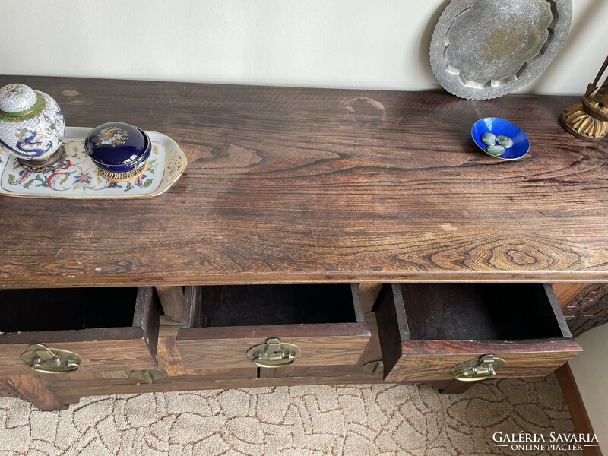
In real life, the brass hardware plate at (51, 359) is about 0.11 metres long.
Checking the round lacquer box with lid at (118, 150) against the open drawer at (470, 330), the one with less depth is the round lacquer box with lid.
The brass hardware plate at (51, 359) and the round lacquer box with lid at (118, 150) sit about 0.41 metres from each other.
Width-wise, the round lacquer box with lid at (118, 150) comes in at 0.12 metres.
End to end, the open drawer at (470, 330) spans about 0.39 metres.
